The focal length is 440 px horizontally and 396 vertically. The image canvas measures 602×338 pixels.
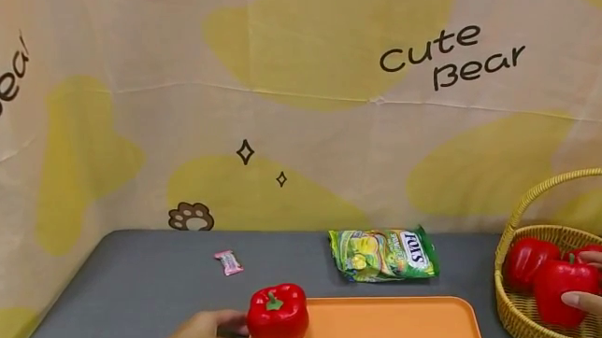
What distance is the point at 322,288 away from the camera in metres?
0.653

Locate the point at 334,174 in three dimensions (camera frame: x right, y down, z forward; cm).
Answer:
(5.3, 0.9, 70.2)

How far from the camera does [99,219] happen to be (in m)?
0.768

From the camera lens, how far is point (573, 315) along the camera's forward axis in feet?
1.482

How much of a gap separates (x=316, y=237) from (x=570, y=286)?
42.1 cm

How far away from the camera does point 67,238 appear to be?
684mm

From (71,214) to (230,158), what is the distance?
233 mm

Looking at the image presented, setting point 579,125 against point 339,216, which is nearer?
point 579,125

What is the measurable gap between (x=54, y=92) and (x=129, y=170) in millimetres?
160

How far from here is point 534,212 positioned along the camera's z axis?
0.683 meters

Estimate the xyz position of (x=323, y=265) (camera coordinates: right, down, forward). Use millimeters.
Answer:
(35, 171, 699)

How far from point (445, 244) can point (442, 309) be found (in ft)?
0.548

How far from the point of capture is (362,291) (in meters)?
0.635

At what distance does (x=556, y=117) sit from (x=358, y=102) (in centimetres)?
28.0

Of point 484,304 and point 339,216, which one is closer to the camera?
point 484,304

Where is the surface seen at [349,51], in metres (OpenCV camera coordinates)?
(0.064, -0.163, 0.586)

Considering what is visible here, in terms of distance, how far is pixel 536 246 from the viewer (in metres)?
0.588

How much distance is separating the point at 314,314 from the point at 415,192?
10.54 inches

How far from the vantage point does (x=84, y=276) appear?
72.7 centimetres

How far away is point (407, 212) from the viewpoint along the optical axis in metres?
0.726
